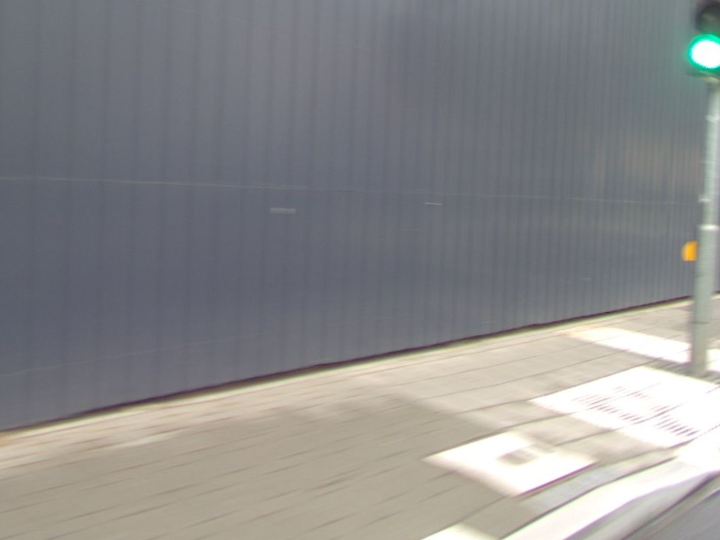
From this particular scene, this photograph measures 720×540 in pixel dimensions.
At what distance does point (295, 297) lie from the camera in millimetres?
5222

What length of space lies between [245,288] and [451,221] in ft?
7.73

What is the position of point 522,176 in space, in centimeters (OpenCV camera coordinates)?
(150, -86, 738)

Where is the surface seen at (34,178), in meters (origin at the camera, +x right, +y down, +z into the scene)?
(-1.67, -0.45, 3.67)

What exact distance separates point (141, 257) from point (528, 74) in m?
4.48

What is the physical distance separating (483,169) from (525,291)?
1.36 meters

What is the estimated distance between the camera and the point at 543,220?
7.74 m

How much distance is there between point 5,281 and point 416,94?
3551 millimetres

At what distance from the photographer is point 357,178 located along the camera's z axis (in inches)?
220

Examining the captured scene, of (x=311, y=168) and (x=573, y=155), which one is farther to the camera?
(x=573, y=155)

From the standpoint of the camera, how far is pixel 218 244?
466cm

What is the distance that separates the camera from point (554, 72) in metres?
7.69

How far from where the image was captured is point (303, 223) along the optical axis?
522 centimetres

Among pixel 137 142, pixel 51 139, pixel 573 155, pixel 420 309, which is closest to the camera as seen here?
pixel 51 139

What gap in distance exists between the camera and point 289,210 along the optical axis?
16.8ft

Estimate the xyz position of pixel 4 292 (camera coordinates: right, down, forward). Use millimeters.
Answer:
(-1762, 118, 3578)

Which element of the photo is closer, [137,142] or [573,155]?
[137,142]

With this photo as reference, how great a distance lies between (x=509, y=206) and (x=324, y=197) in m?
2.51

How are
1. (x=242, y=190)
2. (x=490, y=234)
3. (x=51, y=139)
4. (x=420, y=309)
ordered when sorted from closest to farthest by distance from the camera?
(x=51, y=139) < (x=242, y=190) < (x=420, y=309) < (x=490, y=234)

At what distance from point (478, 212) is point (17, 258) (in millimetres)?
4255

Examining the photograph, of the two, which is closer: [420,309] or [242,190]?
[242,190]

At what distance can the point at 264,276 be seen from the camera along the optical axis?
4.97 m

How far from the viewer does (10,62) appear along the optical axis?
345 cm
